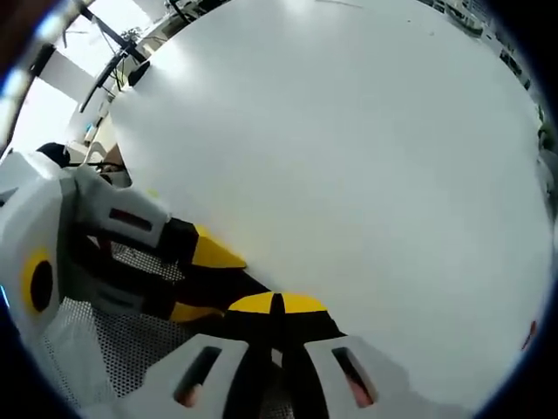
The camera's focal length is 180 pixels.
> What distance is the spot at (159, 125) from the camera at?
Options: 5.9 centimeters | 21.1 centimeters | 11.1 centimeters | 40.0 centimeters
21.1 centimeters
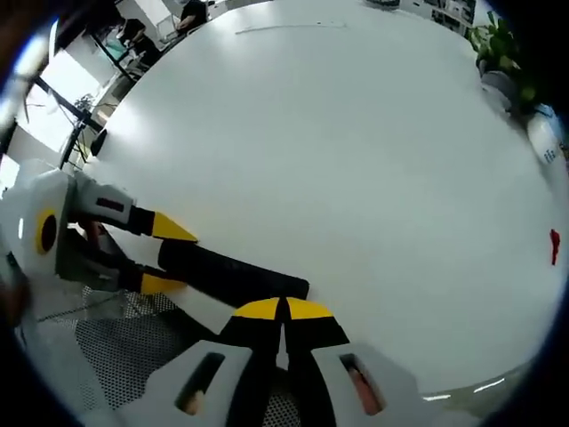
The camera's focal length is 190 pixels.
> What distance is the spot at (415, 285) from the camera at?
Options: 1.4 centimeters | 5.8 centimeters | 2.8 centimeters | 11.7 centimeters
11.7 centimeters
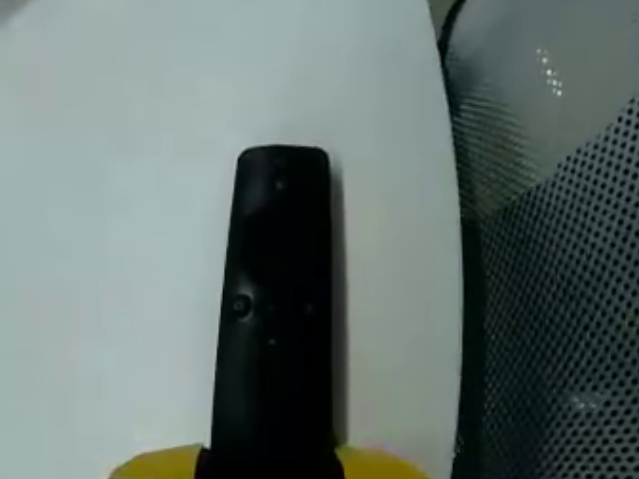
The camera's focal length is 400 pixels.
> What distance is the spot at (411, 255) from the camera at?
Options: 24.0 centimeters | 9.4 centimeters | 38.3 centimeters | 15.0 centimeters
15.0 centimeters
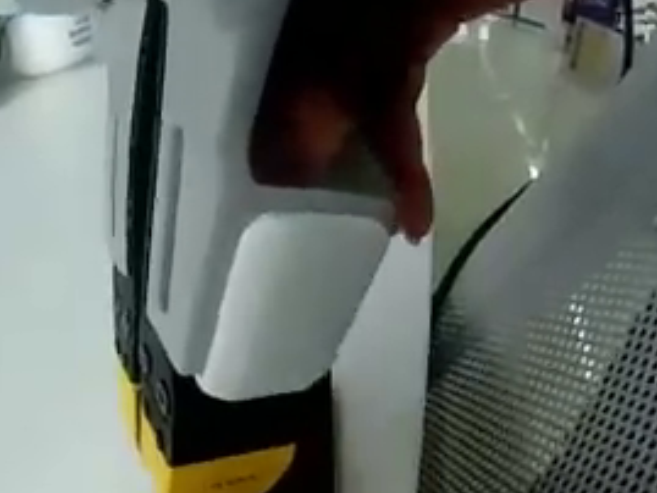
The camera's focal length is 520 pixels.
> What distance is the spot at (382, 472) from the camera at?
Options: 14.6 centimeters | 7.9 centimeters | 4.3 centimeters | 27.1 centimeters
14.6 centimeters
